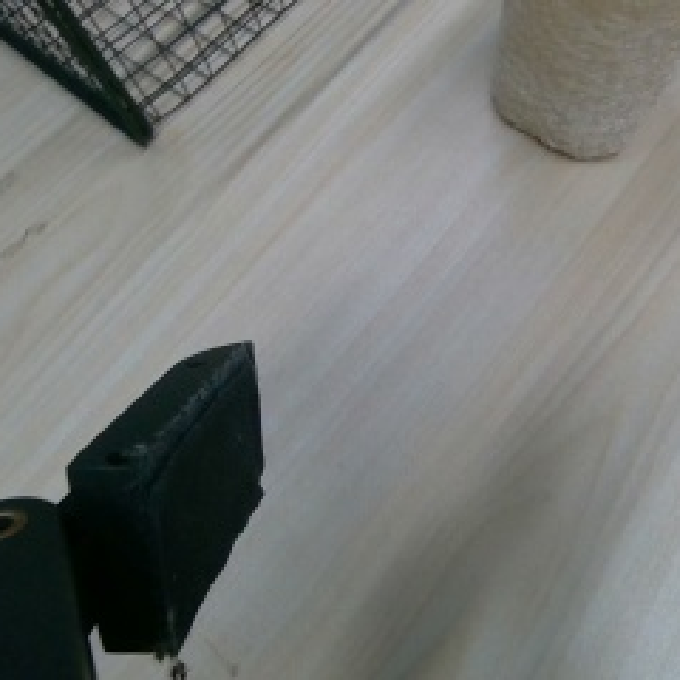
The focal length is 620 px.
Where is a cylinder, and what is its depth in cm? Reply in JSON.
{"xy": [590, 69], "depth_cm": 17.6}
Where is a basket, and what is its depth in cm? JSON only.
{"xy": [123, 46], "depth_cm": 24.2}
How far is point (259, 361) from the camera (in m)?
0.194
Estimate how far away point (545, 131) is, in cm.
20.4
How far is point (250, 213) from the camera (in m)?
0.212
